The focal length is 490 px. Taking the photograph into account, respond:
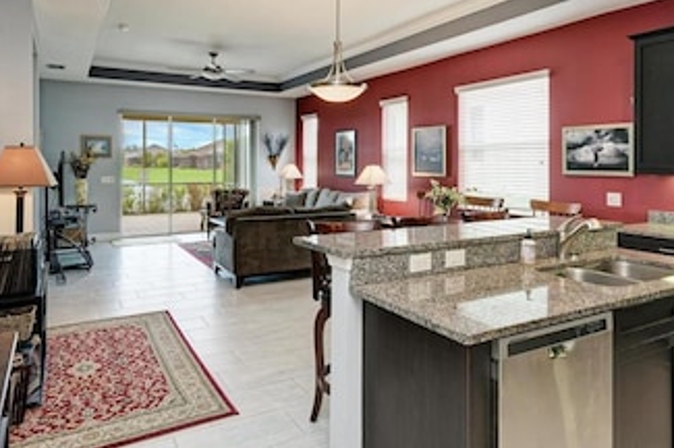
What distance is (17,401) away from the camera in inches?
111

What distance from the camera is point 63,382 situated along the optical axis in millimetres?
3321

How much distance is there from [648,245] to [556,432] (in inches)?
102

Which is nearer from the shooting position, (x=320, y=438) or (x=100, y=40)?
(x=320, y=438)

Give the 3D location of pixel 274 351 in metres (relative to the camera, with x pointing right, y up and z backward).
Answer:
(-0.48, -0.93, -3.89)

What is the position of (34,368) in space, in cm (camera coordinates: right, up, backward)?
(-188, -86, -313)

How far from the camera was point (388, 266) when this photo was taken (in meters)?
2.20

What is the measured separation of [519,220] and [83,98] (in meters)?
8.10

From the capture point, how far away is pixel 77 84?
27.4 ft

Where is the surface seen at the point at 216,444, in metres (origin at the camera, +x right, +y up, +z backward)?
(-0.63, -1.12, -2.72)

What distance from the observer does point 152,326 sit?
4369 mm

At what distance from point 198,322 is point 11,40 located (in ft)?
9.33

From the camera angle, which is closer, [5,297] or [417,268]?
[417,268]

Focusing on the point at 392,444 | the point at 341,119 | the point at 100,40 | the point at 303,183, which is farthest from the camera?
the point at 303,183

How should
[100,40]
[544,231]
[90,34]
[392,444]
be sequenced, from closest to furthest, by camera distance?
[392,444] < [544,231] < [90,34] < [100,40]

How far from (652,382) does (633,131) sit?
9.08ft

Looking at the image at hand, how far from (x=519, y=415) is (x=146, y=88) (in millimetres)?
8874

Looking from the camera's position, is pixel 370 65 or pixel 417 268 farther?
pixel 370 65

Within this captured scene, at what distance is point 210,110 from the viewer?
9.54 metres

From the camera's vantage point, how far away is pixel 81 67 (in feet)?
21.7

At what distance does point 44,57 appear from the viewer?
5.96 m

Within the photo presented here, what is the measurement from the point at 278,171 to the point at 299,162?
486 millimetres

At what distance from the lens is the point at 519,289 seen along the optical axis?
213 centimetres
